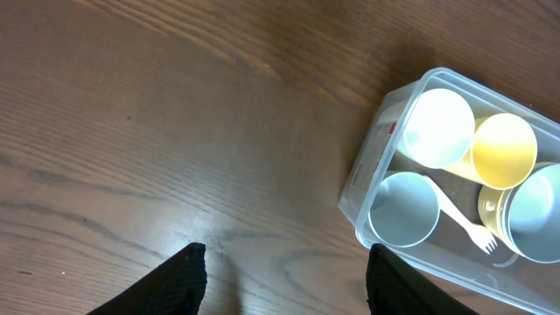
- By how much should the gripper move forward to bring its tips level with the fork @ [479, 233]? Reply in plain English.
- The along-axis distance from the fingertips to the fork @ [479, 233] works out to 230 mm.
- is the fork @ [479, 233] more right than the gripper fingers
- yes
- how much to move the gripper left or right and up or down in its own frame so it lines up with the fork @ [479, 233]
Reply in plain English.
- The sideways and vertical offset from the gripper's axis to the fork @ [479, 233] is 269 mm to the right and 189 mm down.
